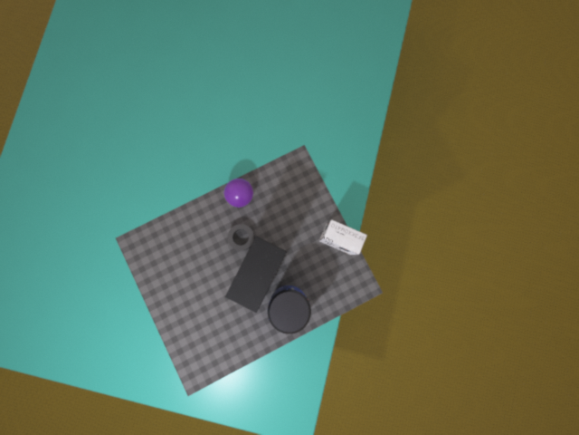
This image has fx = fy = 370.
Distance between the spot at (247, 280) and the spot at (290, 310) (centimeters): 9.6 centimeters
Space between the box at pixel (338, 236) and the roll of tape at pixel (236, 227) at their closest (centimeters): 13.0 centimeters
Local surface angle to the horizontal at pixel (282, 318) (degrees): 0°
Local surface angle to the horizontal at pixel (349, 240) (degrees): 0°
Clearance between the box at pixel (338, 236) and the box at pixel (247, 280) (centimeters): 7.0 centimeters
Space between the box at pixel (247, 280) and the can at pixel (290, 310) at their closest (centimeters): 1.1 centimeters
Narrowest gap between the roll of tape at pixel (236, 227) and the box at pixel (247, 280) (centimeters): 1.2 centimeters
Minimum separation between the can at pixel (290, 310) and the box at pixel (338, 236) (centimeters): 10.2 centimeters
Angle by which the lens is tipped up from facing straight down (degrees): 7°
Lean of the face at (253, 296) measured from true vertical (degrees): 90°
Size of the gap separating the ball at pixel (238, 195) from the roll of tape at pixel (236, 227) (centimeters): 3.3 centimeters
